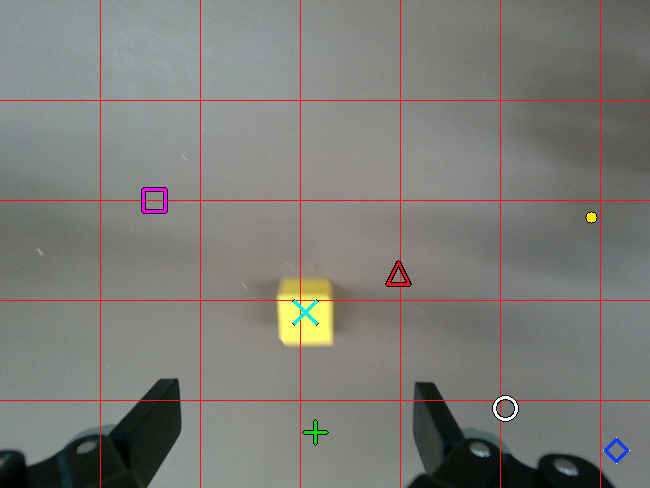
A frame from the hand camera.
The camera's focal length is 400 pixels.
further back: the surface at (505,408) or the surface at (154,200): The surface at (505,408).
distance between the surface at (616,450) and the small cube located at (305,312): 42.5 cm.
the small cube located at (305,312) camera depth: 37.9 cm.
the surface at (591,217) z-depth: 39.5 cm.
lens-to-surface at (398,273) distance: 41.7 cm.
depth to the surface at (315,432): 47.7 cm.
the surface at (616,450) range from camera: 47.4 cm.
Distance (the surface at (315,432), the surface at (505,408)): 22.6 cm.
